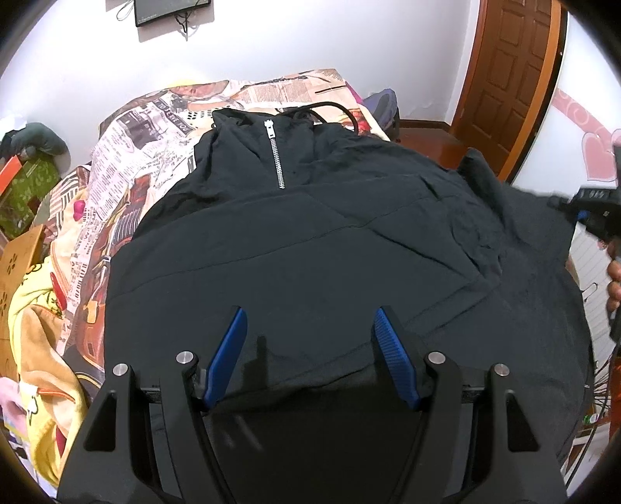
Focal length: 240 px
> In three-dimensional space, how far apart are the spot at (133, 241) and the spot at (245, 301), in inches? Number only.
7.4
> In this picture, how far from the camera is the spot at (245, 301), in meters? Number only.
0.178
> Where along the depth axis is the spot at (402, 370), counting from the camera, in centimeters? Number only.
7.3
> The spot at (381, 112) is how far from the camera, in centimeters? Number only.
119.7
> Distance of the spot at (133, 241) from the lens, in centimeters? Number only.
23.6
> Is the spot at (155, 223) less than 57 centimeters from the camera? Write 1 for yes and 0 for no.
1
